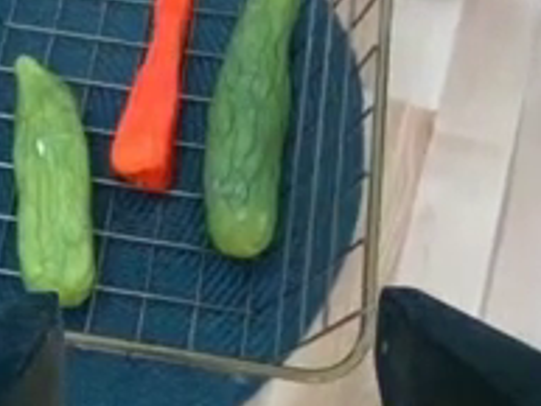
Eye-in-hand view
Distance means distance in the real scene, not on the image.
<question>distance the point at 323,191 and the point at 477,194
No need to be exact.</question>
<answer>Approximately 3 inches</answer>
<question>Measure the straight-line distance from the point at 304,233 to the point at 116,88. No need to be exact.</question>
<answer>Approximately 5 inches</answer>
<question>Distance of the point at 304,233 from the lens? No need to be exact.</question>
<answer>Approximately 19 inches</answer>
<question>What is the Euclidean distance between the point at 393,149 and the point at 113,99? No need to be exact.</question>
<answer>Approximately 6 inches</answer>
